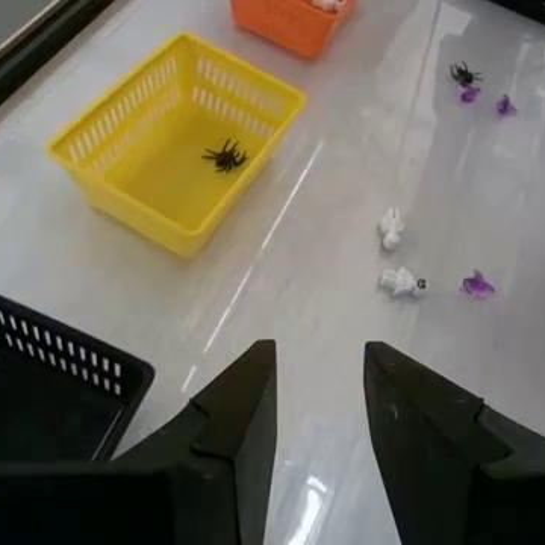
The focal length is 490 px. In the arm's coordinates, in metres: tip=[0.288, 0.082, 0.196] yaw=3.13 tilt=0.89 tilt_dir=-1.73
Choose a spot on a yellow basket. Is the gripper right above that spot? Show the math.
Yellow basket: pixel (194, 100)
Spot straight below the gripper: (235, 486)
Gap right in the picture ≈ -0.049 m
Gap up in the picture ≈ 0.286 m
Picture right, in the arm's axes = (cos(yaw), sin(yaw)) = (cos(3.13), sin(3.13)) = (-1.000, 0.012)
Picture up, in the arm's axes = (-sin(yaw), cos(yaw)) = (-0.012, -1.000)
Move = gap right · picture right + gap up · picture up = -0.049 · (-1.000, 0.012) + 0.286 · (-0.012, -1.000) = (0.046, -0.287) m
New position = tip + move = (0.288, 0.082) + (0.046, -0.287) = (0.334, -0.205) m
Length of the move = √(0.046² + (-0.287)²) = 0.291 m
Lined up (within 0.02 m)? 0.291 ≥ 0.02, so no
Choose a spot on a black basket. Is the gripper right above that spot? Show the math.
Black basket: pixel (3, 388)
Spot straight below the gripper: (235, 486)
Gap right in the picture ≈ -0.136 m
Gap up in the picture ≈ 0.047 m
Picture right, in the arm's axes = (cos(yaw), sin(yaw)) = (cos(3.13), sin(3.13)) = (-1.000, 0.012)
Picture up, in the arm's axes = (-sin(yaw), cos(yaw)) = (-0.012, -1.000)
Move = gap right · picture right + gap up · picture up = -0.136 · (-1.000, 0.012) + 0.047 · (-0.012, -1.000) = (0.135, -0.049) m
New position = tip + move = (0.288, 0.082) + (0.135, -0.049) = (0.423, 0.033) m
Length of the move = √(0.135² + (-0.049)²) = 0.144 m
Lined up (within 0.02 m)? 0.144 ≥ 0.02, so no
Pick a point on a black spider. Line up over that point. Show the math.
Black spider: pixel (229, 159)
Spot straight below the gripper: (235, 486)
Gap right in the picture ≈ -0.018 m
Gap up in the picture ≈ 0.233 m
Picture right, in the arm's axes = (cos(yaw), sin(yaw)) = (cos(3.13), sin(3.13)) = (-1.000, 0.012)
Picture up, in the arm's axes = (-sin(yaw), cos(yaw)) = (-0.012, -1.000)
Move = gap right · picture right + gap up · picture up = -0.018 · (-1.000, 0.012) + 0.233 · (-0.012, -1.000) = (0.015, -0.233) m
New position = tip + move = (0.288, 0.082) + (0.015, -0.233) = (0.303, -0.151) m
Length of the move = √(0.015² + (-0.233)²) = 0.233 m
Already lined up (within 0.02 m)? 0.233 ≥ 0.02, so no
